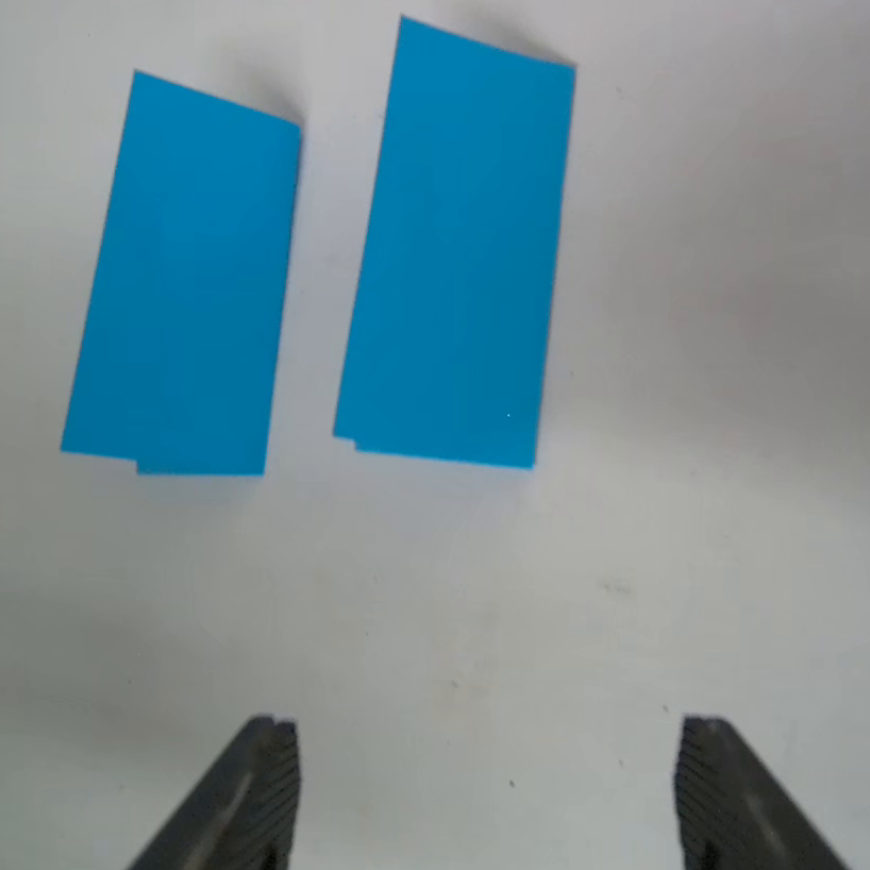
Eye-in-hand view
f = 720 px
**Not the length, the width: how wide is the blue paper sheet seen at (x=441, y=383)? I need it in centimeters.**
5.7 centimeters

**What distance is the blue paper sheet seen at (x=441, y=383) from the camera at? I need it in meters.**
0.201 meters

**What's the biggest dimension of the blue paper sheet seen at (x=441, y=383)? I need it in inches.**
4.6 inches

